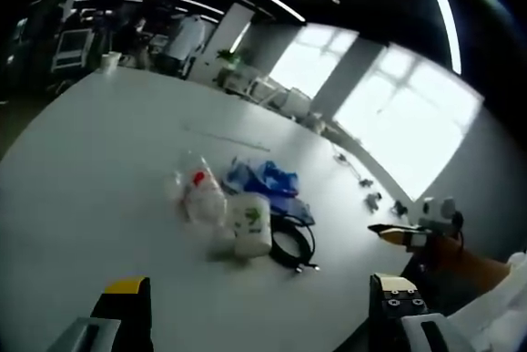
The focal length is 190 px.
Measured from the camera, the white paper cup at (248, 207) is 27.8 centimetres away.
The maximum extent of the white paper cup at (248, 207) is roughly 9.6 centimetres.
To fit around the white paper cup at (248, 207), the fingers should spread 5.2 centimetres.
